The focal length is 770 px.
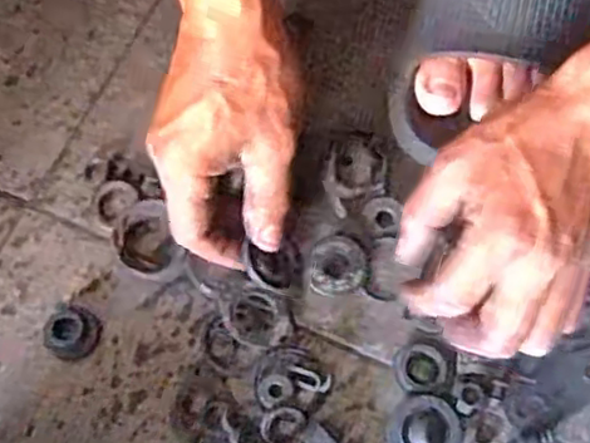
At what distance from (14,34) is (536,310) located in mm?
372

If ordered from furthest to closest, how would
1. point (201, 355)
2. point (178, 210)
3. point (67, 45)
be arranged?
point (67, 45) → point (201, 355) → point (178, 210)

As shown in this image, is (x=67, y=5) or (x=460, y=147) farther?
(x=67, y=5)

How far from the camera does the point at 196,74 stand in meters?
0.381

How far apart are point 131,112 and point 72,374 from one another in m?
0.168

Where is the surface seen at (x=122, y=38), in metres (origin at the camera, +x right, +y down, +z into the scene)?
(-0.111, -0.118, 0.515)

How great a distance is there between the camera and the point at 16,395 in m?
0.432

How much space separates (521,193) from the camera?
0.342 m

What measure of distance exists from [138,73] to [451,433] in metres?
0.295

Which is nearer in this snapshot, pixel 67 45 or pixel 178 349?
pixel 178 349

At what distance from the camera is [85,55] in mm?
511

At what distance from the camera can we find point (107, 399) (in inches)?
16.87

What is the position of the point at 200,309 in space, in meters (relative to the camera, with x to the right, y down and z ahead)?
(-0.054, 0.051, 0.445)

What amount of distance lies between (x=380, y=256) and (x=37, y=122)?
0.759ft

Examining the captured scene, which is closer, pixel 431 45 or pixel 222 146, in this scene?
pixel 222 146

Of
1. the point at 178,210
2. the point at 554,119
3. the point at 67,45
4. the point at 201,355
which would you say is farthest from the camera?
the point at 67,45

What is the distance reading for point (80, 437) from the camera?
42.0 centimetres

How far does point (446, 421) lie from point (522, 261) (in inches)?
4.32

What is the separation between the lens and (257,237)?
1.348 ft

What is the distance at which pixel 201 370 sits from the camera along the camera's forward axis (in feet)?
1.412

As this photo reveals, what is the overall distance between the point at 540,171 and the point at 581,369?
0.133 metres

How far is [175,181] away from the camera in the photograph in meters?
0.387

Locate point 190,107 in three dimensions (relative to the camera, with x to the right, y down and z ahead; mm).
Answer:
(-50, -55, 381)
